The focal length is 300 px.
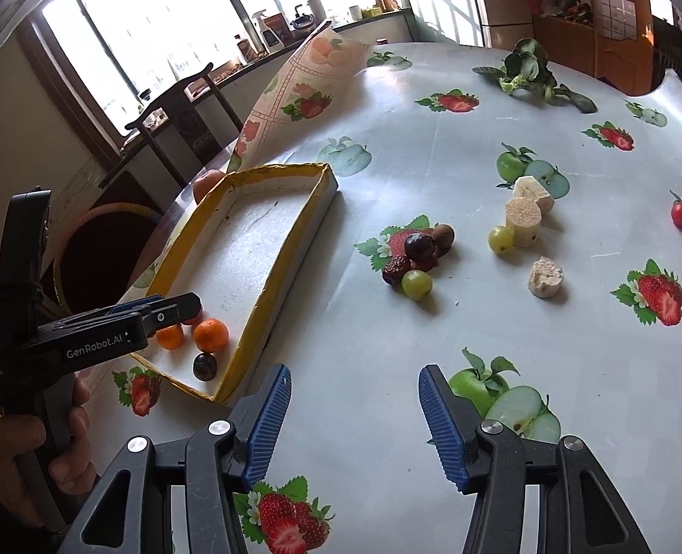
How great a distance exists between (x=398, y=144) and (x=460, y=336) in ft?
0.894

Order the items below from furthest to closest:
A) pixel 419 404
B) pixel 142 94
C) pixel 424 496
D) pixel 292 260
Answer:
pixel 142 94
pixel 292 260
pixel 419 404
pixel 424 496

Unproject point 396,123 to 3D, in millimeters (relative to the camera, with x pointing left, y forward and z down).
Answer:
(-77, 381, -224)

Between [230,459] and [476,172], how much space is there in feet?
1.133

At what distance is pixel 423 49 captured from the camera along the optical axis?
43.4 centimetres

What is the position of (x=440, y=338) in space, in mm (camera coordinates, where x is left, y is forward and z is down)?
(-76, 215, 47)

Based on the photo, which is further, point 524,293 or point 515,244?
point 515,244

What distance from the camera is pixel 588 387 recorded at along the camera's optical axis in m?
0.142

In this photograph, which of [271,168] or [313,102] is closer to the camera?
[271,168]

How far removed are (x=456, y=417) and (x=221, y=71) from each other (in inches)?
63.31

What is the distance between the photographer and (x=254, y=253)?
34.9 cm

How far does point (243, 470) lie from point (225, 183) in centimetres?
42.8

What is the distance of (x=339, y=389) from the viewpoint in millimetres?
217

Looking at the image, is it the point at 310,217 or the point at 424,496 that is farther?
the point at 310,217

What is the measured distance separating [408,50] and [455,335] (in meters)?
0.550

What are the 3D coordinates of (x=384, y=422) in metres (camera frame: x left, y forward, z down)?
(-0.030, 0.189, 0.103)

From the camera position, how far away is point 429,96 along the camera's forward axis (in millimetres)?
382

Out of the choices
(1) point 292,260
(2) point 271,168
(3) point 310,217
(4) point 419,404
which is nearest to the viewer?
(4) point 419,404

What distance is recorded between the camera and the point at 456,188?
301 millimetres

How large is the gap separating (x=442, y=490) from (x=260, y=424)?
0.469ft

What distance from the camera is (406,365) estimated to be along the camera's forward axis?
0.212 meters

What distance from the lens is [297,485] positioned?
0.576 ft

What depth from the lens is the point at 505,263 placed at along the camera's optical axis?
233 millimetres
